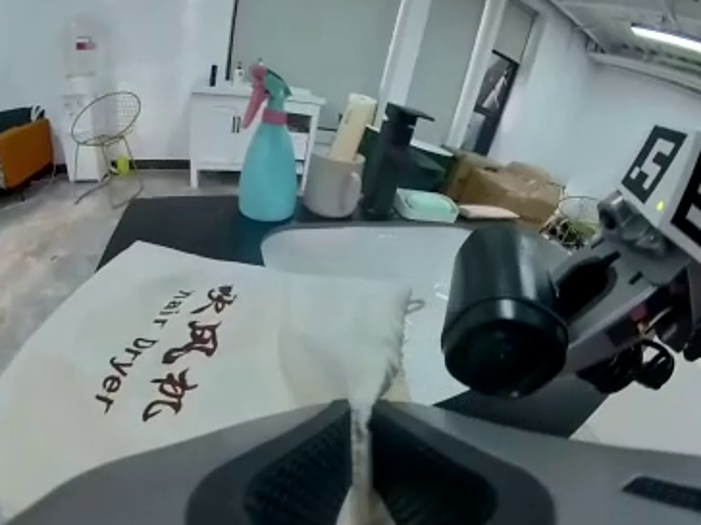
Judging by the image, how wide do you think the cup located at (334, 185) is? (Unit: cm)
Approx. 7.9 cm
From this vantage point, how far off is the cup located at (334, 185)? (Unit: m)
Approx. 0.404 m
